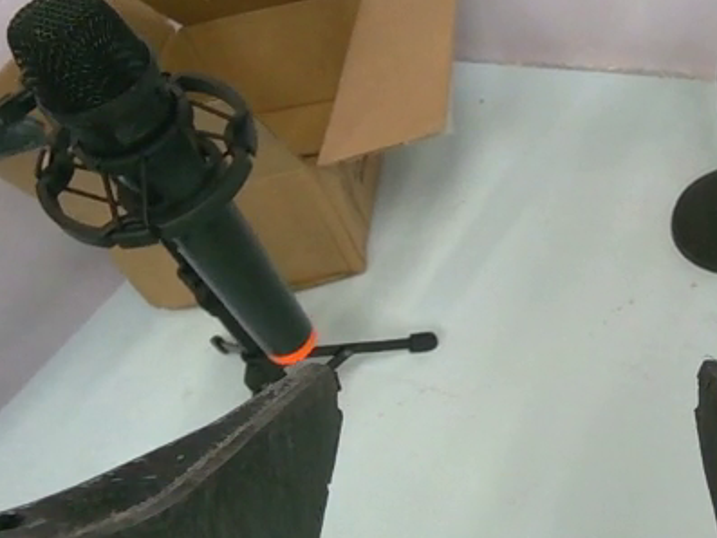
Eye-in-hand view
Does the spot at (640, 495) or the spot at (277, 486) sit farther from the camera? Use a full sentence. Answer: Of the pair the spot at (640, 495) and the spot at (277, 486), the one farther out is the spot at (640, 495).
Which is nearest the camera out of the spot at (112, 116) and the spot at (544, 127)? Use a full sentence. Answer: When the spot at (112, 116) and the spot at (544, 127) are compared by distance to the camera, the closer is the spot at (112, 116).
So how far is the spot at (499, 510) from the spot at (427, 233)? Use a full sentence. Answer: Measured point to point, the spot at (499, 510) and the spot at (427, 233) are 10.9 inches apart.
